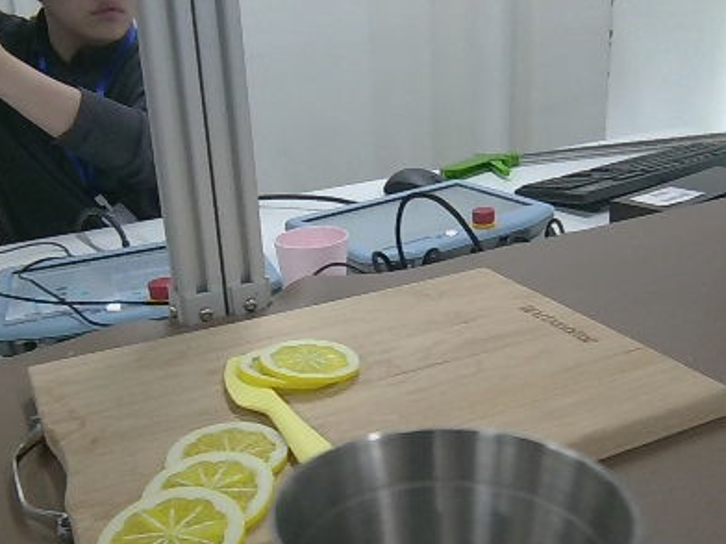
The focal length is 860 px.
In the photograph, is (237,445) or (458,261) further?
(458,261)

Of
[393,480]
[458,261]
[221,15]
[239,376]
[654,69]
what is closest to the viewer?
[393,480]

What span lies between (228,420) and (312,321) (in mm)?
136

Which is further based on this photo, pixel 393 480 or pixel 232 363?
pixel 232 363

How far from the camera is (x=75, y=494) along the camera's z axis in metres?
0.386

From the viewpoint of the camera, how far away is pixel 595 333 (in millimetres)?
523

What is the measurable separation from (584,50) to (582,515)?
2.447 m

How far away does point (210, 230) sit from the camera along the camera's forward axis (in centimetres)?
58.9

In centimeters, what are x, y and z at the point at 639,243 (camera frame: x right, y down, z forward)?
(23.8, -2.5, 74.0)

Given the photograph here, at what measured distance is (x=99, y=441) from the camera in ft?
1.415

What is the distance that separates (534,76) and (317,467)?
257.3 centimetres

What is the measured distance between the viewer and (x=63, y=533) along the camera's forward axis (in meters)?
0.375

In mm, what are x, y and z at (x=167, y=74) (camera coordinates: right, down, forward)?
(-124, -124, 557)

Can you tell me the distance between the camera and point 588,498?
12.2 cm

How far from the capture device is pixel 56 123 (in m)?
1.175

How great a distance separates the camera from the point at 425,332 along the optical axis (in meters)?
0.541

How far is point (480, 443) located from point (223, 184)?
0.473 metres

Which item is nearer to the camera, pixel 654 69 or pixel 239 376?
pixel 239 376

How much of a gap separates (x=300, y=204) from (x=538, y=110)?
1.457m

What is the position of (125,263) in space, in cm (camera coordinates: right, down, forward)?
(-27.4, -0.9, 99.8)

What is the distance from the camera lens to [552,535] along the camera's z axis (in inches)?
5.02

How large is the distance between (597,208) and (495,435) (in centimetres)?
110.1

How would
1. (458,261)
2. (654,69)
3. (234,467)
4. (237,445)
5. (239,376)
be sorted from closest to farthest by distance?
(234,467) < (237,445) < (239,376) < (458,261) < (654,69)
